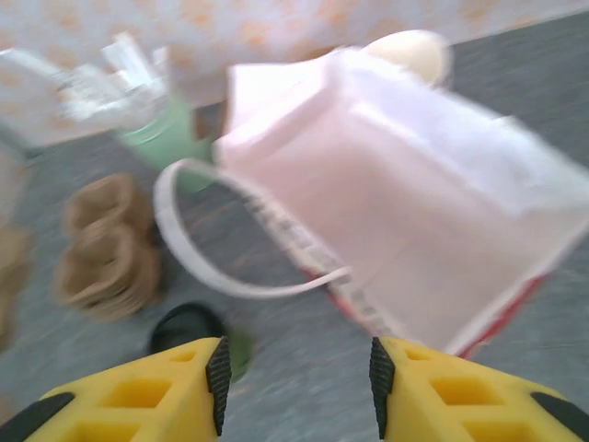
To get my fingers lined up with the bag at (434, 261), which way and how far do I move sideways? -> right 6.5 in
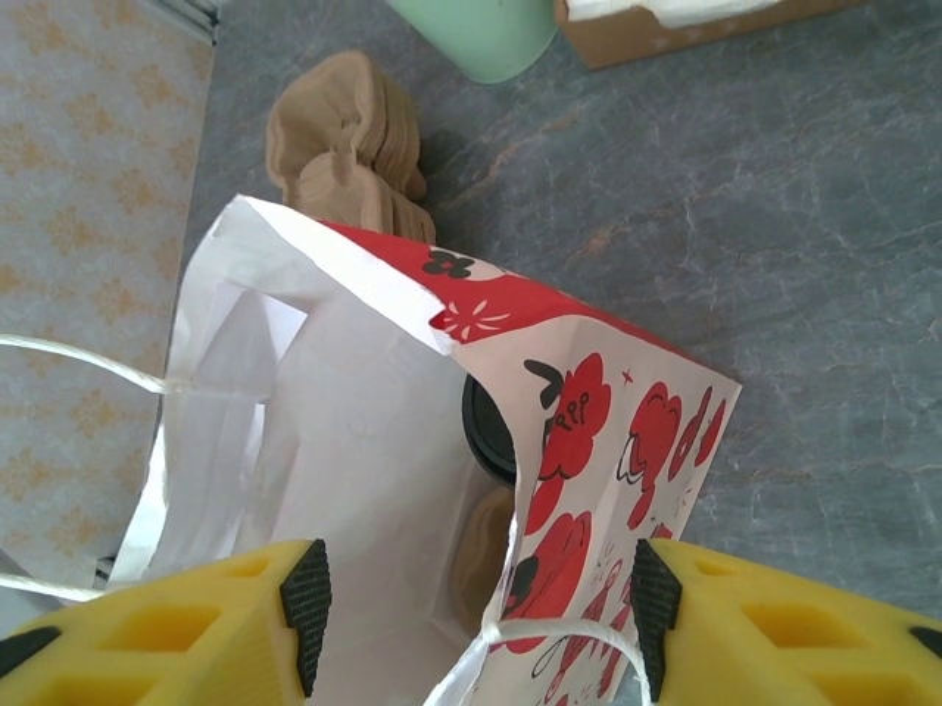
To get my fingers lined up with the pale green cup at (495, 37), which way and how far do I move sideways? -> right 0.5 in
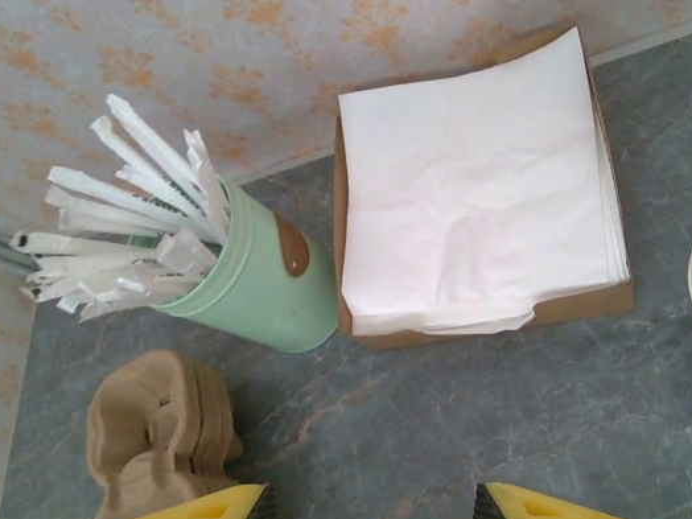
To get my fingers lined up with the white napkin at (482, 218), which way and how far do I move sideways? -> right 3.2 in
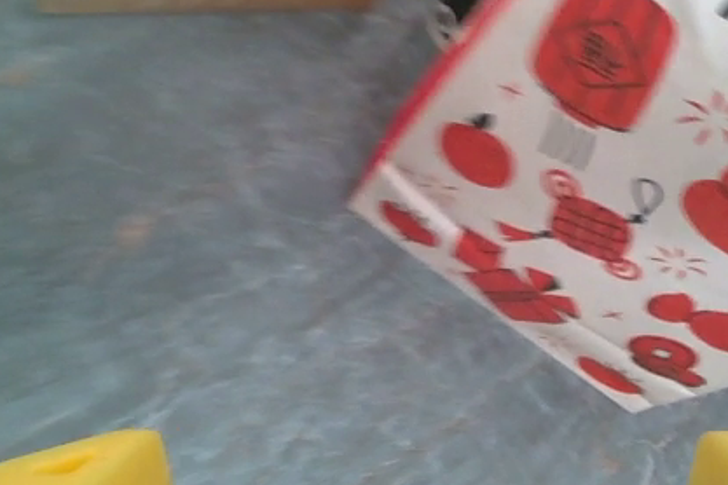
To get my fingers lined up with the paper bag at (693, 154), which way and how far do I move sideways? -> right 3.6 in
